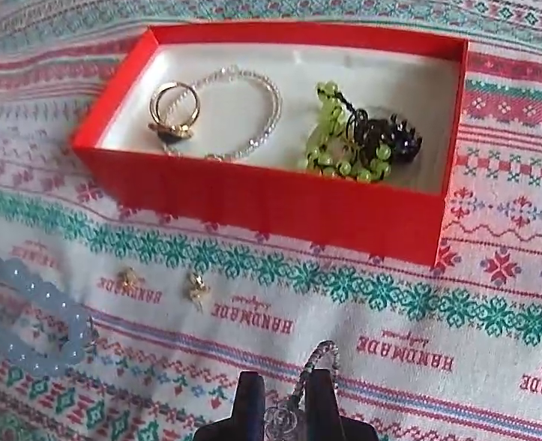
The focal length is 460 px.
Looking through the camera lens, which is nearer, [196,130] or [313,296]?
[313,296]

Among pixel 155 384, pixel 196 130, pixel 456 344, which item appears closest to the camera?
pixel 456 344

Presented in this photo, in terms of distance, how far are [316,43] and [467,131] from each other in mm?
94

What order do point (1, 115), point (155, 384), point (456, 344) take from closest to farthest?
1. point (456, 344)
2. point (155, 384)
3. point (1, 115)

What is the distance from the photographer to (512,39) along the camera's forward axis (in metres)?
0.242

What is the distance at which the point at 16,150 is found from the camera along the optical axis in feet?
0.959

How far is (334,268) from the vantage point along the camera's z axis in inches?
8.27

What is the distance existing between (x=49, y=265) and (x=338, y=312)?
0.166 metres

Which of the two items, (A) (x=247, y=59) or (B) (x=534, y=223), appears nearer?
(B) (x=534, y=223)

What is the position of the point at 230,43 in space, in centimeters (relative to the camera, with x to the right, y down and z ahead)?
(-2.3, -10.0, 24.7)

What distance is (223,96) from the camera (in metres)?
0.238

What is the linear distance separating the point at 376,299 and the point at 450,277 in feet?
0.117

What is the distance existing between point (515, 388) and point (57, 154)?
296 millimetres

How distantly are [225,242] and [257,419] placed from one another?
14.3 centimetres

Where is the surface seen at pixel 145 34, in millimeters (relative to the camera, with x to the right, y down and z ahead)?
(-74, -112, 253)

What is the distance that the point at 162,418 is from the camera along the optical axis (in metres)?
0.190

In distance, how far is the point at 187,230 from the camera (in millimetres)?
242

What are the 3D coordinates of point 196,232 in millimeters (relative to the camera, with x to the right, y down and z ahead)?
(-39, 6, 240)

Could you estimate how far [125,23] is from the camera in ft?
1.085

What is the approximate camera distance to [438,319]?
184 mm

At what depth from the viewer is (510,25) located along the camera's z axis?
10.13 inches

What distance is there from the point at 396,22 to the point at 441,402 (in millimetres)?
220

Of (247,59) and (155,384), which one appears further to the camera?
(247,59)
